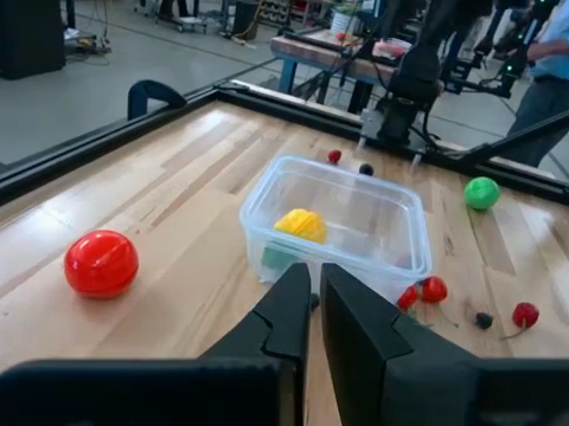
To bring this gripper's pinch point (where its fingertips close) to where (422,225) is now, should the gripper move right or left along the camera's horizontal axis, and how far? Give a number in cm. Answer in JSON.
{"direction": "right", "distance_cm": 12.3}

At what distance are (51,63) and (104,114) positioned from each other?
100.5 cm

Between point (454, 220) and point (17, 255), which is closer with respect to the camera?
point (17, 255)

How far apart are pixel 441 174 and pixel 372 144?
0.137m

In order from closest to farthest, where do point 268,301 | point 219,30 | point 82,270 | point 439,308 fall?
point 268,301
point 82,270
point 439,308
point 219,30

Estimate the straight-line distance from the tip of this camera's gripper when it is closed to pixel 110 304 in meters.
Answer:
0.249

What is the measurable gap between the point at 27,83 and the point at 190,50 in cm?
195.0

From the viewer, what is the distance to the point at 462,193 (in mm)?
626

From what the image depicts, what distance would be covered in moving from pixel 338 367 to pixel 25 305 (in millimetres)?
291

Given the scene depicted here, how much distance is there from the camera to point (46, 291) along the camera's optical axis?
30.1 centimetres

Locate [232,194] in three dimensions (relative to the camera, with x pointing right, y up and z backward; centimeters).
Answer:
(-6.5, 2.3, -48.4)

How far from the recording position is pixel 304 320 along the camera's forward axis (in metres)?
0.070

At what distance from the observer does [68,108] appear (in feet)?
9.148

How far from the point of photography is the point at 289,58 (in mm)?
1630

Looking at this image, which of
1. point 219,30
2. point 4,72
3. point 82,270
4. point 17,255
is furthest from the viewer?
point 219,30

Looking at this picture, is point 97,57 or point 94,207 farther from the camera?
point 97,57

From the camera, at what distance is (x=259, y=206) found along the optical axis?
1.231ft

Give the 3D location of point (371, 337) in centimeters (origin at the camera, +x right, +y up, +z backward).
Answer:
(1.5, -2.1, -6.4)

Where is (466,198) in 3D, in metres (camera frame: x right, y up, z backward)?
(0.279, 0.023, -0.586)

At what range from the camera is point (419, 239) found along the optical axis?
0.353 meters

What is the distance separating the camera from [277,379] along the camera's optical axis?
35 mm

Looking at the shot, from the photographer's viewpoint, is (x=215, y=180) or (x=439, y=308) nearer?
(x=439, y=308)

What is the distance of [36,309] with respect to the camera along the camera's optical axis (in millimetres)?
285

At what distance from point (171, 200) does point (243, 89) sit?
0.451m

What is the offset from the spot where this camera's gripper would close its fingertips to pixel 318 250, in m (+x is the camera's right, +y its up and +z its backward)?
(0.017, -0.011, -0.206)

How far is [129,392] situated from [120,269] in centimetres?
29.1

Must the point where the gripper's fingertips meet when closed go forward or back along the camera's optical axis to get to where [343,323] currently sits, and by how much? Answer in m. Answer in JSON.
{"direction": "back", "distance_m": 0.030}
